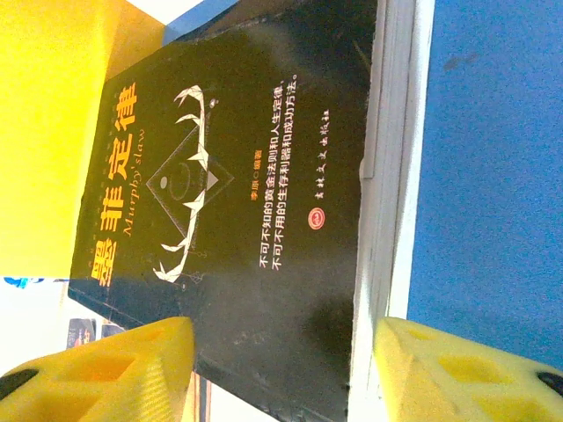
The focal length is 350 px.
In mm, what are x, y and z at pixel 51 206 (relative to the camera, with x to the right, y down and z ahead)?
(-146, -3, 219)

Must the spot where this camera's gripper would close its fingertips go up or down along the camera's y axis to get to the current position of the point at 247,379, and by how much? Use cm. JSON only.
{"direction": "down", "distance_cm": 1.9}

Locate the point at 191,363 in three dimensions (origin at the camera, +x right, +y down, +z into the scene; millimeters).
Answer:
(-24, 41, 93)

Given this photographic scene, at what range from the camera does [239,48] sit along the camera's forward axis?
132 millimetres

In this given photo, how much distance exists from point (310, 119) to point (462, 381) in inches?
2.97

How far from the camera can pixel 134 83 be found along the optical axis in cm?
19.7

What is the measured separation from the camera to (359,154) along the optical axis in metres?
0.09

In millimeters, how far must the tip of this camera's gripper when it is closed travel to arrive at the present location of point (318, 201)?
37

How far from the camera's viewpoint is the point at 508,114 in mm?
98

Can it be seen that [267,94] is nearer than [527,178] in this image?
No

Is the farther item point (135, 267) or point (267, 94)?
point (135, 267)

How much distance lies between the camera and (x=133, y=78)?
0.20m

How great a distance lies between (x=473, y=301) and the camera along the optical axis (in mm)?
96

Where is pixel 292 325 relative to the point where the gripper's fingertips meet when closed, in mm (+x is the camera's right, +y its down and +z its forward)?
(2, -1, 4)

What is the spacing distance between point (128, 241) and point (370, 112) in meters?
0.14

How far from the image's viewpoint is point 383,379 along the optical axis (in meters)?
0.09

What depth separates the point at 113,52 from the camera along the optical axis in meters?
0.24

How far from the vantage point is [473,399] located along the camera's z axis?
56 mm

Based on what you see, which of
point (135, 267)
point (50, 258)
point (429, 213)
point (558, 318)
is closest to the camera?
point (558, 318)

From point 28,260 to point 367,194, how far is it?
21.8 cm

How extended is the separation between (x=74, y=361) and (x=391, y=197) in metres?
0.08

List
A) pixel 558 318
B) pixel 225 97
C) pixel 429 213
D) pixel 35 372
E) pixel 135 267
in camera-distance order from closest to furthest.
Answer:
1. pixel 35 372
2. pixel 558 318
3. pixel 429 213
4. pixel 225 97
5. pixel 135 267

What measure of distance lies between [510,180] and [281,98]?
7.2 centimetres

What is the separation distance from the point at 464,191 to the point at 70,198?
230 millimetres

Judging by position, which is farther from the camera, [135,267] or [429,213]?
[135,267]

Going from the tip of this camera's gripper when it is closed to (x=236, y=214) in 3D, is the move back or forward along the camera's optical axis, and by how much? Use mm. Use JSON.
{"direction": "forward", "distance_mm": 27}

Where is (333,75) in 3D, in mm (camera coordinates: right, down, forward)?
(15, -39, 98)
